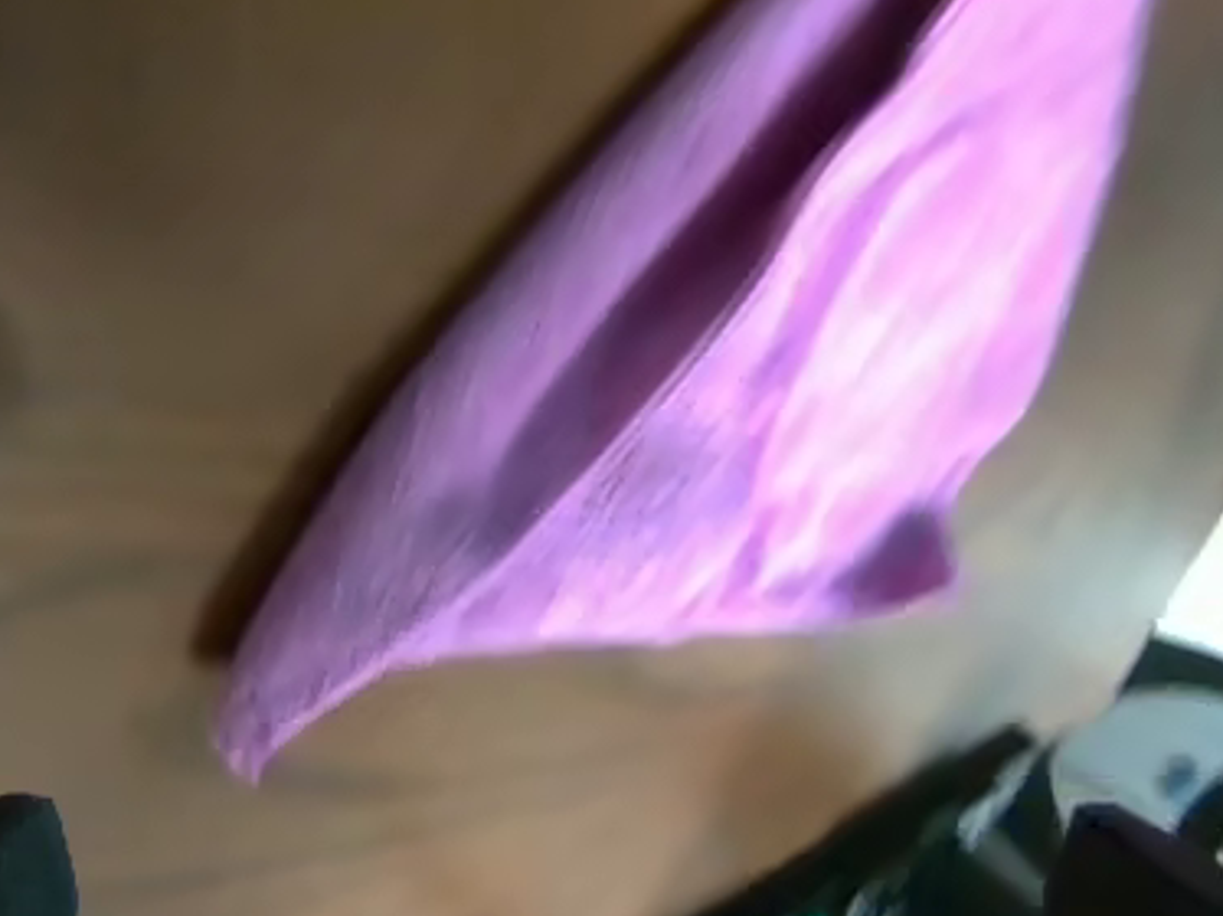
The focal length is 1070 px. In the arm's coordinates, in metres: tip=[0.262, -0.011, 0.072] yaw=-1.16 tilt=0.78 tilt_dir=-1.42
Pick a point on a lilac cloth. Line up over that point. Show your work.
Lilac cloth: pixel (688, 430)
Spot straight below the gripper: (105, 443)
Error right in the image: about 0.113 m
Error up in the image: about -0.044 m
Image right, in the arm's axes = (cos(yaw), sin(yaw)) = (cos(-1.16), sin(-1.16)) = (0.399, -0.917)
Image up, in the arm's axes = (-sin(yaw), cos(yaw)) = (0.917, 0.399)
Move = error right * image right + error up * image up = 0.113 * (0.399, -0.917) + (-0.044) * (0.917, 0.399) = (0.005, -0.121) m
New position = tip + move = (0.262, -0.011) + (0.005, -0.121) = (0.267, -0.132) m
Length of the move = sqrt(0.005^2 + (-0.121)^2) = 0.121 m
Lined up to begin with (within 0.02 m)? 0.121 >= 0.02, so no
